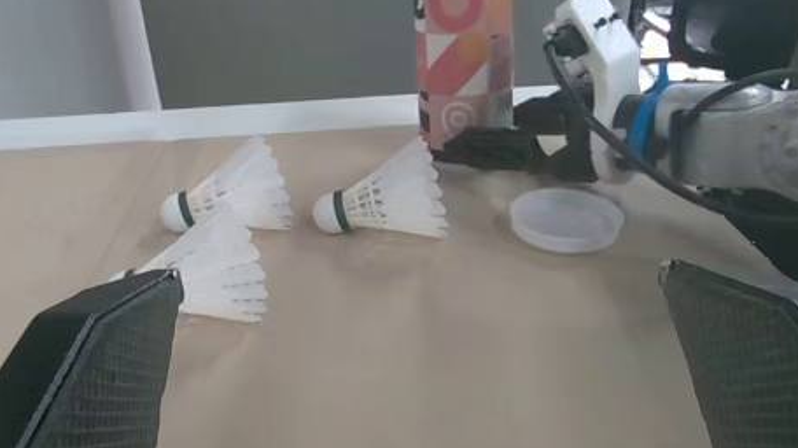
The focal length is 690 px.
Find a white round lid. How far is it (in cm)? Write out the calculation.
Pixel: (560, 219)
Endpoints: (511, 220), (623, 220)
Span in pixels = 623 − 511 = 112 px
True span ≈ 6.9 cm
Depth = focal length × true span / span in pixels = 690 × 6.9 / 112 = 42.5 cm
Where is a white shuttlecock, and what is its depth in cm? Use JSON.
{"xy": [398, 196], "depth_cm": 42.0}
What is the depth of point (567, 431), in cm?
30.0
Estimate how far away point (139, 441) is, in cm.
8.1
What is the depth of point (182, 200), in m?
0.430
